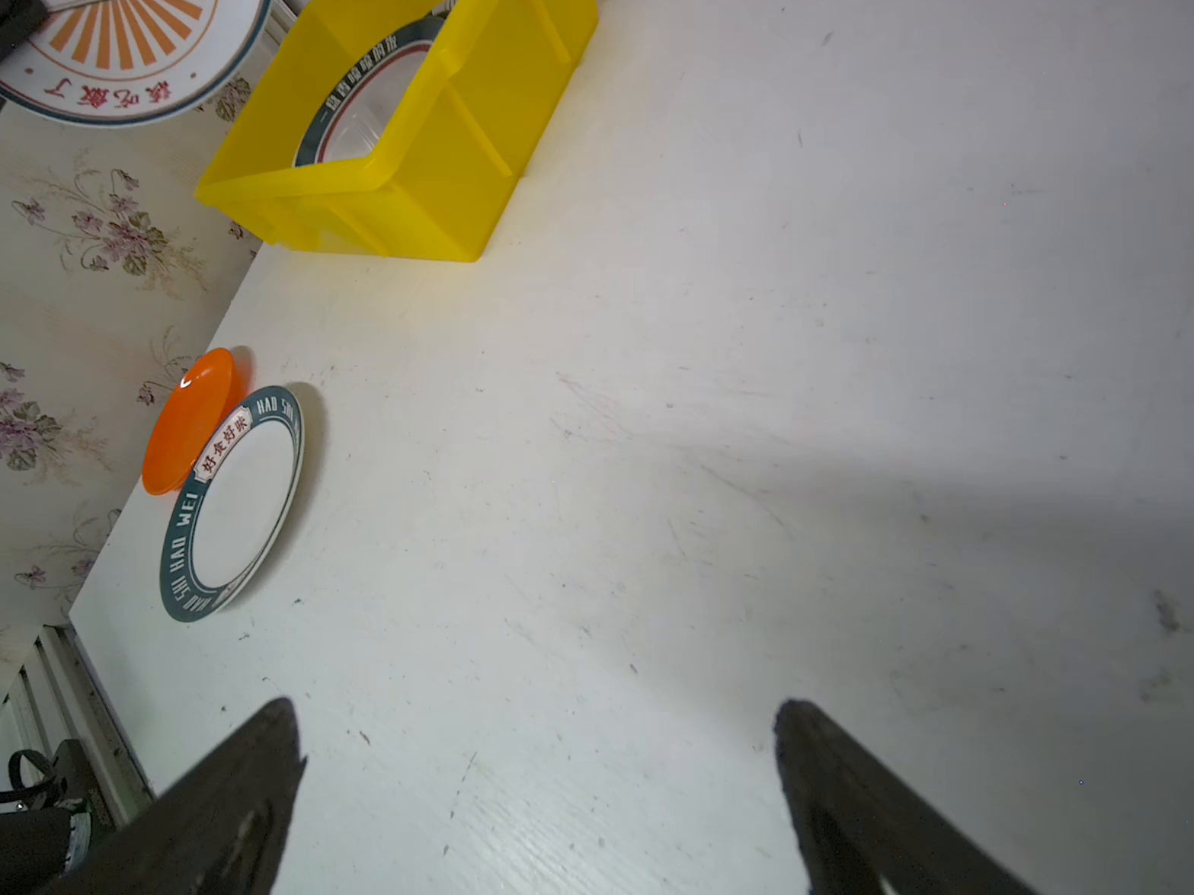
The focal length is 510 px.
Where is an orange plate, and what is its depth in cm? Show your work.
Position in the image: (206, 397)
Endpoints: (144, 485), (233, 358)
Size in the image = sqrt((233 - 144)^2 + (485 - 358)^2) = 155 px
Real size ≈ 15.2 cm
Distance from the camera = focal length * real size / size in the image = 510 * 15.2 / 155 = 50.0 cm
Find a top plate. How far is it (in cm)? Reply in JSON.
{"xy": [129, 59], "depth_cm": 27.2}
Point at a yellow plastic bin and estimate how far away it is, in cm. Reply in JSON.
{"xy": [414, 201], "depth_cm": 31.4}
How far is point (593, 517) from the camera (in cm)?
23.8
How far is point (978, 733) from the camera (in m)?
0.144
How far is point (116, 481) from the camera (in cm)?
61.1
